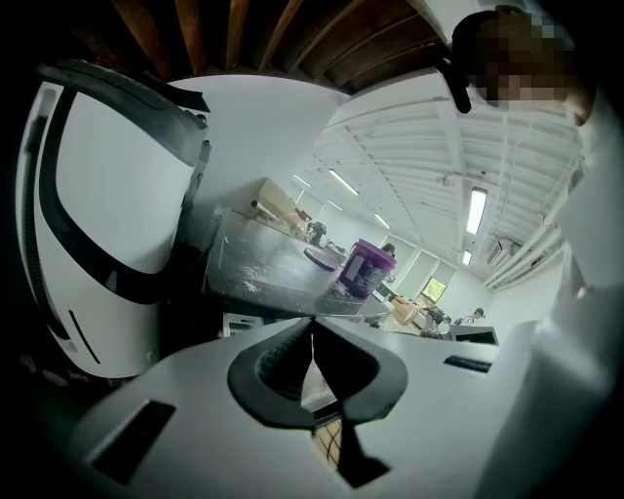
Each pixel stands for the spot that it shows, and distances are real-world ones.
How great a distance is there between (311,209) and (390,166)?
3938 millimetres

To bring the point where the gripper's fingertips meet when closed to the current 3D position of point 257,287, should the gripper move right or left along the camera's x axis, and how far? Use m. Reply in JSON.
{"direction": "left", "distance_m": 0.090}

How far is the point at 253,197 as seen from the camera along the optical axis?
1431 mm

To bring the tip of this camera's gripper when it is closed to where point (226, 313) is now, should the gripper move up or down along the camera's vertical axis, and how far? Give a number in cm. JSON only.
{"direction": "down", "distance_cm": 4.2}

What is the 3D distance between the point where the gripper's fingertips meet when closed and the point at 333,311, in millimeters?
187

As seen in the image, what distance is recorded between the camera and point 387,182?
293.0 cm

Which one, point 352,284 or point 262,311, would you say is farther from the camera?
point 352,284

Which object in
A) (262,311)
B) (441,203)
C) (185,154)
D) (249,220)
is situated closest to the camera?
(262,311)

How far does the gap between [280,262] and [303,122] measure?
161.0cm

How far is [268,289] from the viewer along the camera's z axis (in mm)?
228

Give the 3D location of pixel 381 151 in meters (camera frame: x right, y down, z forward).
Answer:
(1.222, -1.629, 2.131)

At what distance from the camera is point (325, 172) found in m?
4.144

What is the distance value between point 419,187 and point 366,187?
1640 millimetres

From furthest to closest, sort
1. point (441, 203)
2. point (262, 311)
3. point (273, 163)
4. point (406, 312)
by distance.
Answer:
1. point (406, 312)
2. point (441, 203)
3. point (273, 163)
4. point (262, 311)

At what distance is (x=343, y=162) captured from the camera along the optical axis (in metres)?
3.216

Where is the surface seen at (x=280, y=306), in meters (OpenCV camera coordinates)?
(-0.045, 0.089, 0.206)

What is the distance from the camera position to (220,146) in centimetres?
104.5

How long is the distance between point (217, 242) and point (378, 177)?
11.402 ft

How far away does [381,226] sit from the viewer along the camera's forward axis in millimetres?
5191

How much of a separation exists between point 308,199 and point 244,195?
4.762 m

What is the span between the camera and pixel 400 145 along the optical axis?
1.727 m

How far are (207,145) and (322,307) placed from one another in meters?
1.172

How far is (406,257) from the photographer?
15.487 ft

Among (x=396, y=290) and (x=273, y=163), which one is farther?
(x=396, y=290)

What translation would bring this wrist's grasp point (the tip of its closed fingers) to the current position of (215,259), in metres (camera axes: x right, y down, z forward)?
(-0.161, -0.031, 0.105)

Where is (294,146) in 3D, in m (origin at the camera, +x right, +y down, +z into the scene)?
(-0.163, -1.048, 1.372)

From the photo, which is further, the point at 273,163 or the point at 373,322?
the point at 273,163
